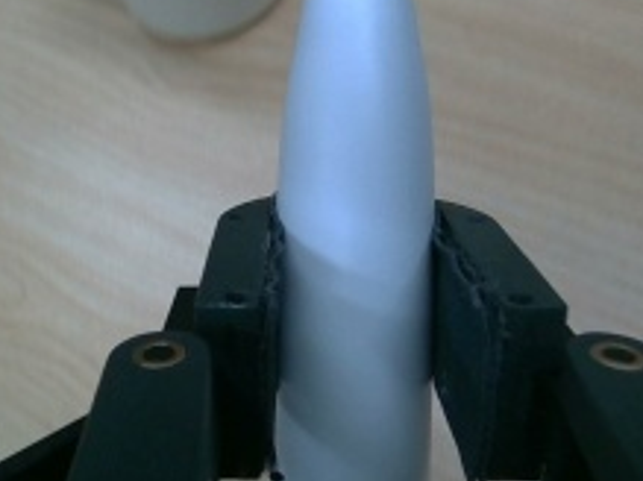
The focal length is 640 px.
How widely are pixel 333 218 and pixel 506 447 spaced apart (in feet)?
0.11

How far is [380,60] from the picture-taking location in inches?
3.33

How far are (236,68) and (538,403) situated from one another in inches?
7.59

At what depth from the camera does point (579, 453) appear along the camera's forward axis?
6.8 centimetres

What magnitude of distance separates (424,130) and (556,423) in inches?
1.61

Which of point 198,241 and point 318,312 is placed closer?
point 318,312

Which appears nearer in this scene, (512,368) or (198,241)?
(512,368)

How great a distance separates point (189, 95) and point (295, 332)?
0.553 ft

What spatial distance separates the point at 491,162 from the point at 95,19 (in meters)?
0.17

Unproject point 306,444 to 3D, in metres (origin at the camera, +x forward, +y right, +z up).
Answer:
(0.090, -0.002, -0.028)

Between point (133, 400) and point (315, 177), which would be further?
point (315, 177)

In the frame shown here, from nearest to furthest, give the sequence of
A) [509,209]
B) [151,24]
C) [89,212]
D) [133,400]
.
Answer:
[133,400] < [509,209] < [89,212] < [151,24]

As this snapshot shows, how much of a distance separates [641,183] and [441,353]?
139 mm

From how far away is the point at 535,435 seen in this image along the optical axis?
2.98 inches

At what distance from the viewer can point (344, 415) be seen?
87mm

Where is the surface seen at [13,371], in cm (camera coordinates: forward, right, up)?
(20.0, -9.8, -4.1)

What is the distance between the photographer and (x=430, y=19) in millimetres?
235

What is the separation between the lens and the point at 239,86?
0.23m

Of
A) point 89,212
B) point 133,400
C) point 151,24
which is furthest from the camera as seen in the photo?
point 151,24

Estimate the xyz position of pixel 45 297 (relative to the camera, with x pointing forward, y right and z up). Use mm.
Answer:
(210, -92, -19)

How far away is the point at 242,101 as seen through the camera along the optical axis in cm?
23.2

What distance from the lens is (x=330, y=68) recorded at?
0.09 metres

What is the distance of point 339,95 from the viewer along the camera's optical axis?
0.278 ft
